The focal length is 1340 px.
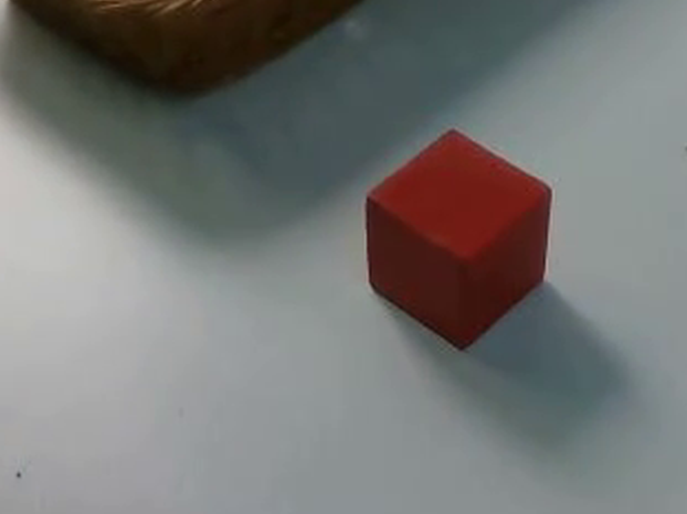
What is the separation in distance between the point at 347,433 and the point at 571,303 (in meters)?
0.10

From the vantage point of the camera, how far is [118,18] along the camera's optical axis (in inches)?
21.73

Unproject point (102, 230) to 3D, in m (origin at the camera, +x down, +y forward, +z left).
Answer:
(-0.011, 0.558, 0.100)

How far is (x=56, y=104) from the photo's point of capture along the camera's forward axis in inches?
24.17

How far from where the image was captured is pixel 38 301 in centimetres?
53.2

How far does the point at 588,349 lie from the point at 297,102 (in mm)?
187

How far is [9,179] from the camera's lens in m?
0.58

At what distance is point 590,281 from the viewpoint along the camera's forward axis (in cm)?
52.5

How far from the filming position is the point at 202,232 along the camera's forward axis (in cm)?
55.4

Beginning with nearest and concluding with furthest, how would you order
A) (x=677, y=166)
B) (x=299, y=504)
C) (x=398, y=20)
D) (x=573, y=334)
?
(x=299, y=504) < (x=573, y=334) < (x=677, y=166) < (x=398, y=20)

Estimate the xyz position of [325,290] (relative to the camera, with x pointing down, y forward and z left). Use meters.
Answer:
(0.013, 0.529, 0.007)

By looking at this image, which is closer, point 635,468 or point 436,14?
point 635,468

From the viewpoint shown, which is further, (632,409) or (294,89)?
(294,89)

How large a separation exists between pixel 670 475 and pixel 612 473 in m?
0.02

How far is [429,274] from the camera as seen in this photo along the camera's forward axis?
1.601 feet

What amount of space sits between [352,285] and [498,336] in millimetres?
62

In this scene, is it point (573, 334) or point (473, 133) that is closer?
point (573, 334)

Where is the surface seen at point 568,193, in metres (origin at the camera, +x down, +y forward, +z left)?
(-0.027, 0.560, -0.094)

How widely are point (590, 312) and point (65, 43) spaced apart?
289 mm

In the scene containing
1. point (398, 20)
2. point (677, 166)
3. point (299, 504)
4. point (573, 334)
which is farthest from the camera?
point (398, 20)

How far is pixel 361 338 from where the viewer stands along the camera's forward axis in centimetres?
51.1

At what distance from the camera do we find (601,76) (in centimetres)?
61.1

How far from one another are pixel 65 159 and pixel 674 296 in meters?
0.27
